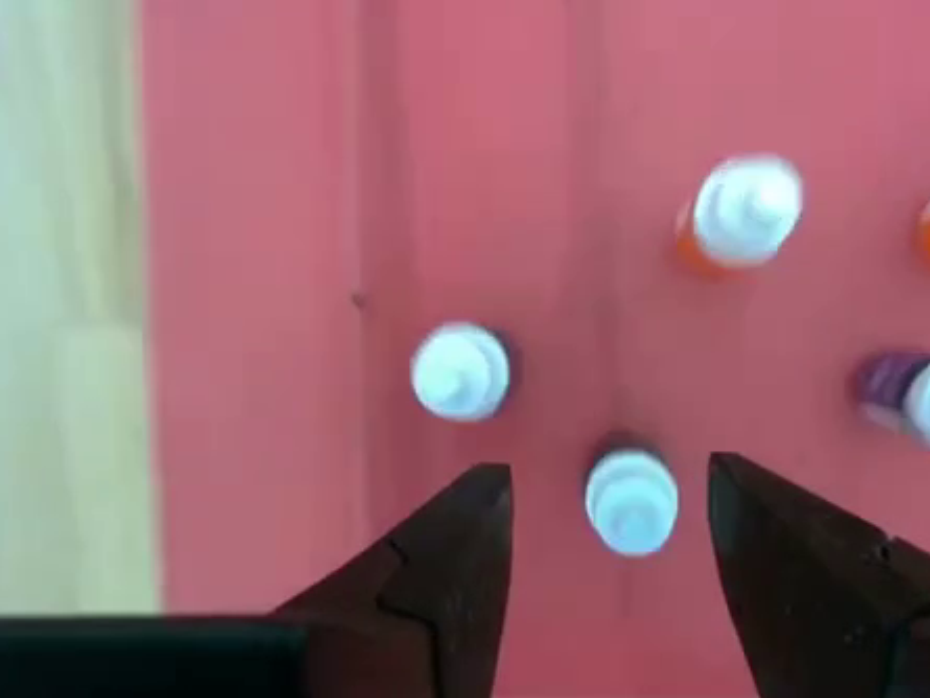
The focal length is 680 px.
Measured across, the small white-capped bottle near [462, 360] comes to 0.02 metres.
